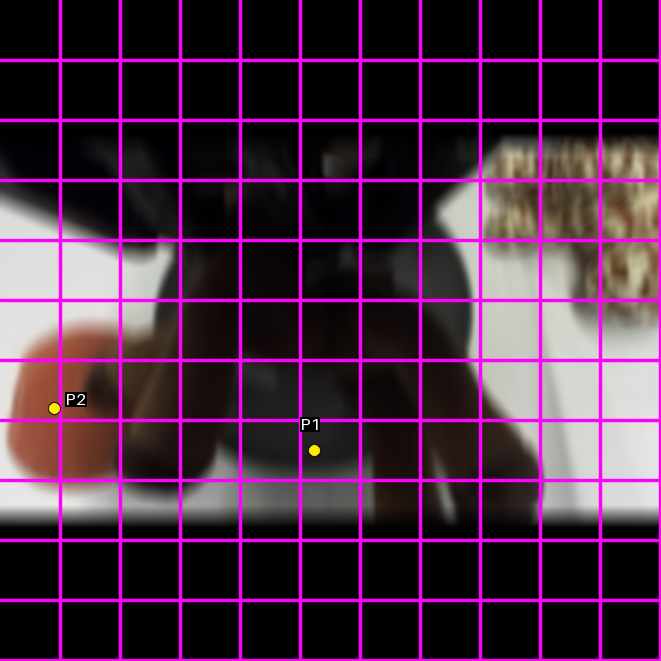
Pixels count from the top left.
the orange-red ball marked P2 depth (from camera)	18.7 cm.
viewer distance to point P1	19.0 cm.
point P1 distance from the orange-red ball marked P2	13.8 cm.
